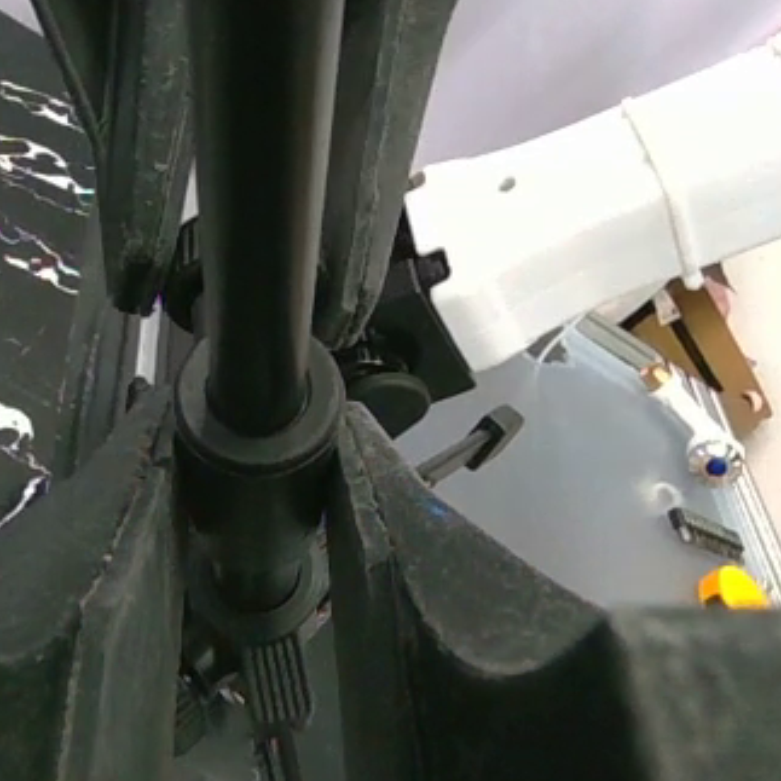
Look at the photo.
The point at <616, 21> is 0.194 m above the tabletop.
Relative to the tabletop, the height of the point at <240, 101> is 0.272 m.
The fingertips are 0.217 m off the tabletop.
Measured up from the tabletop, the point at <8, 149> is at 0.000 m.
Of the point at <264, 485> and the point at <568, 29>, the point at <264, 485> is higher.
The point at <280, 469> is 0.234 m above the tabletop.
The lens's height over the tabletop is 0.309 m.
